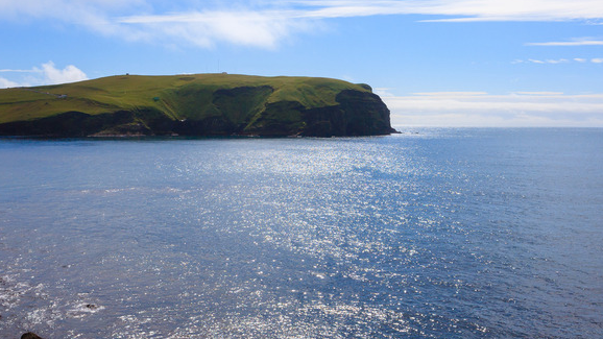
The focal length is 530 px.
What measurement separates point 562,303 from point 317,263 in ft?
61.9

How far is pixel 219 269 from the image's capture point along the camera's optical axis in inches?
1665

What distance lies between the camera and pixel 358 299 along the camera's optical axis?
114ft

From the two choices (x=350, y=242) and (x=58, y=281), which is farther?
(x=350, y=242)

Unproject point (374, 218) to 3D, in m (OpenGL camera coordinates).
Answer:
(8.81, -5.86, -63.61)

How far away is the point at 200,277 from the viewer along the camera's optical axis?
4004cm

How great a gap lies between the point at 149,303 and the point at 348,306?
40.8 feet

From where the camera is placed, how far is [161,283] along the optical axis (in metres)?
38.7

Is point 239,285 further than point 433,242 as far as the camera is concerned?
No

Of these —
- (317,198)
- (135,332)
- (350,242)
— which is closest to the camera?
(135,332)

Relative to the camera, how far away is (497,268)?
4055cm

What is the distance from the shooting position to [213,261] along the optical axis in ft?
147

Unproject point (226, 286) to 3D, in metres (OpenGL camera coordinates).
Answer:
(-5.06, -8.04, -38.13)

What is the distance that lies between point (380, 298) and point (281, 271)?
31.6 ft

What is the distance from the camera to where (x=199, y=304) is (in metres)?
34.6

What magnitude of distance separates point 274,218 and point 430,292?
31474mm

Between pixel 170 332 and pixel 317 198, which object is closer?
pixel 170 332

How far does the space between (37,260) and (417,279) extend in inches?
1182

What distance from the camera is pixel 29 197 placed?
77641mm

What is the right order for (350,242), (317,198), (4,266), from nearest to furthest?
(4,266) → (350,242) → (317,198)

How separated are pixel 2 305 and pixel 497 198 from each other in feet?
209

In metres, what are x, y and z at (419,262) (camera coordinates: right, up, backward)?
(9.77, -7.59, -43.36)

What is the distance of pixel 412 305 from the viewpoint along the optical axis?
110 ft
